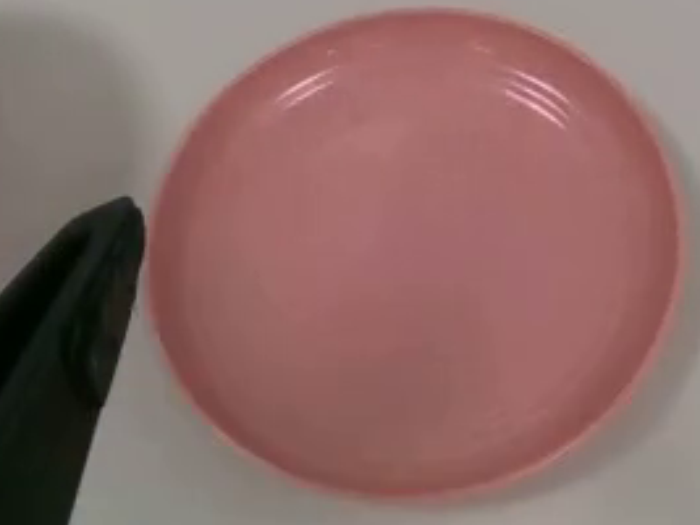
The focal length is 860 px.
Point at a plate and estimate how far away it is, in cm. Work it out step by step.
Location: (410, 248)
Edges: (414, 9), (414, 497)
Size in pixels = 497 - 9 = 488 px
Physical size ≈ 16.2 cm
Depth = focal length × physical size / size in pixels = 860 × 16.2 / 488 = 28.5 cm
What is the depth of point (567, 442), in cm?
23.6
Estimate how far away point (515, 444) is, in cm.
24.7
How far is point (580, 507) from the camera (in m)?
0.243
